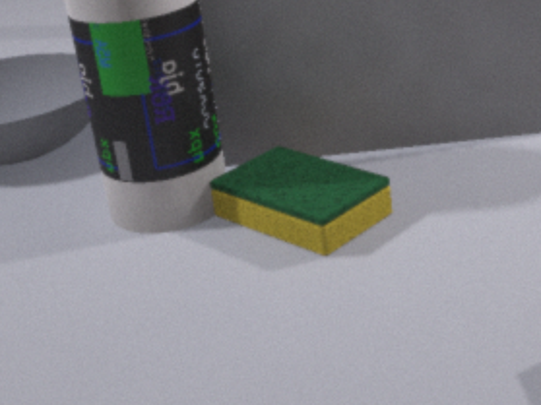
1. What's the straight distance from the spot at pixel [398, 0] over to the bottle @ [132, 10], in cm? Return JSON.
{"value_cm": 20.9}
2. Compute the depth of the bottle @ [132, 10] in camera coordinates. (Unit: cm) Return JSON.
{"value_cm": 62.9}
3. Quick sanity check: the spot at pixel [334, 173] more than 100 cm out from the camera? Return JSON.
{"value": false}
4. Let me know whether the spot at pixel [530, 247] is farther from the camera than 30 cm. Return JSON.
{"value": true}
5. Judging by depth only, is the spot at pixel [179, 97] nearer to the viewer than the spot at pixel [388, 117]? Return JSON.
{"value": true}
